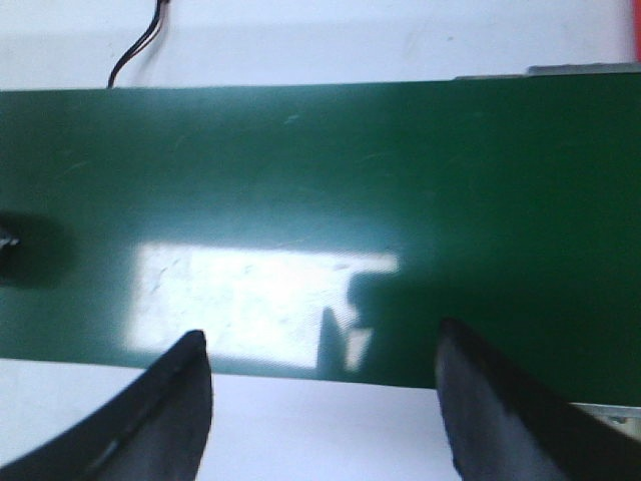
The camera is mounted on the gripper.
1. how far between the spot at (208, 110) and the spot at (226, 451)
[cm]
20.3 cm
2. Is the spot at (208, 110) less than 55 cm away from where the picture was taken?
yes
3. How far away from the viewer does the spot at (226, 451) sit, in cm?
30.4 cm
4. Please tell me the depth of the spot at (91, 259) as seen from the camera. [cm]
25.4 cm
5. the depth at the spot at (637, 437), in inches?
10.6 in
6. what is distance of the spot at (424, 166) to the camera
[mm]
236 mm
